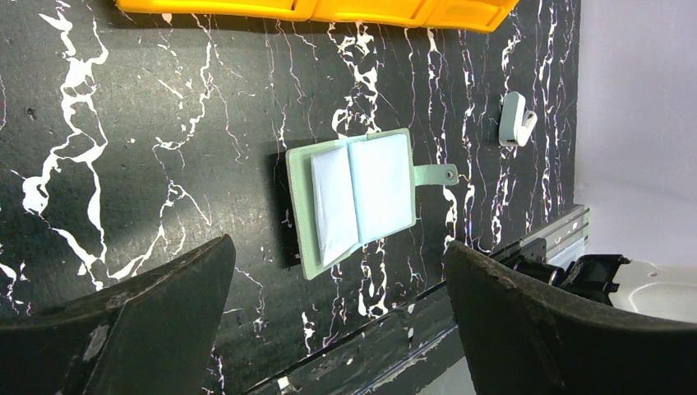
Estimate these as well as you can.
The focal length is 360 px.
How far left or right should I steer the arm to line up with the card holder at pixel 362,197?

About 0.8 in to the right, I think.

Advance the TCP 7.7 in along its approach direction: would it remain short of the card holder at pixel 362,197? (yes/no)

No

